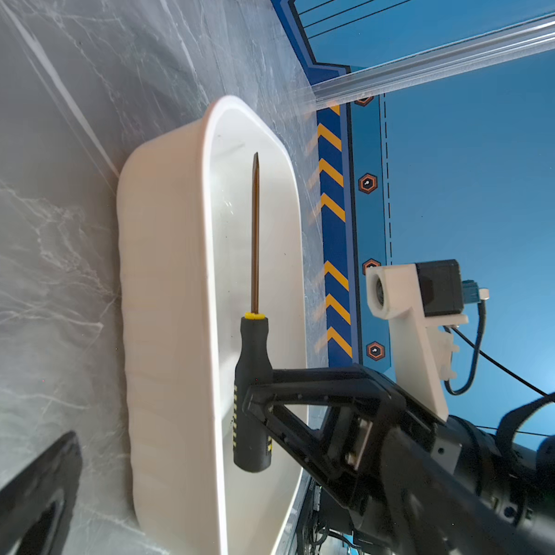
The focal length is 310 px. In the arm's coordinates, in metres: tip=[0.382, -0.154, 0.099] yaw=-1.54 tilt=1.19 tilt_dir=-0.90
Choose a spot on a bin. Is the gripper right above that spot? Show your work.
Bin: pixel (166, 312)
Going straight down, the gripper lands at: (48, 414)
Error right in the image ≈ 0.027 m
Error up in the image ≈ 0.040 m
Image right, in the arm's axes = (cos(yaw), sin(yaw)) = (cos(-1.54), sin(-1.54)) = (0.031, -1.000)
Image up, in the arm's axes = (-sin(yaw), cos(yaw)) = (1.000, 0.031)
Move = error right * image right + error up * image up = 0.027 * (0.031, -1.000) + 0.040 * (1.000, 0.031) = (0.041, -0.026) m
Target = tip + move = (0.382, -0.154) + (0.041, -0.026) = (0.423, -0.180) m
Length of the move = sqrt(0.041^2 + (-0.026)^2) = 0.049 m
Lined up (within 0.02 m)? 0.049 >= 0.02, so no
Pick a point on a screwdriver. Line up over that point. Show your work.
Screwdriver: pixel (252, 346)
Going straight down, the gripper lands at: (48, 414)
Error right in the image ≈ 0.103 m
Error up in the image ≈ 0.020 m
Image right, in the arm's axes = (cos(yaw), sin(yaw)) = (cos(-1.54), sin(-1.54)) = (0.031, -1.000)
Image up, in the arm's axes = (-sin(yaw), cos(yaw)) = (1.000, 0.031)
Move = error right * image right + error up * image up = 0.103 * (0.031, -1.000) + 0.020 * (1.000, 0.031) = (0.023, -0.102) m
Target = tip + move = (0.382, -0.154) + (0.023, -0.102) = (0.405, -0.256) m
Length of the move = sqrt(0.023^2 + (-0.102)^2) = 0.105 m
Lined up already (within 0.02 m)? 0.105 >= 0.02, so no
